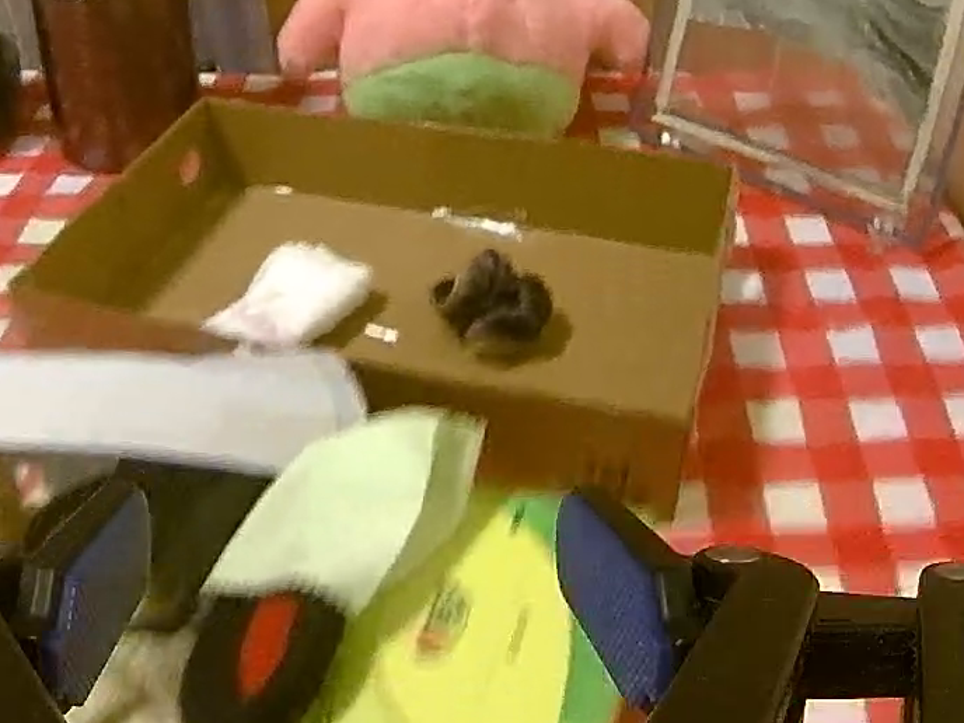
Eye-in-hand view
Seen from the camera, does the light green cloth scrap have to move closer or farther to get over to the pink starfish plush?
farther
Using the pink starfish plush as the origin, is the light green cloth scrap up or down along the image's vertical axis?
down
